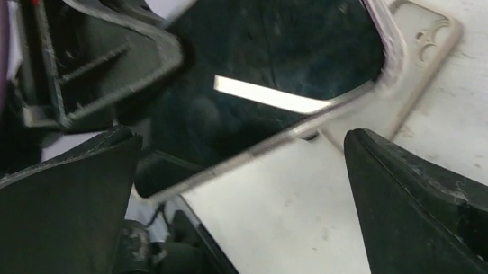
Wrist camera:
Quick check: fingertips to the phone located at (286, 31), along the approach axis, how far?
1.9 cm
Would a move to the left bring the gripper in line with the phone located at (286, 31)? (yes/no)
No
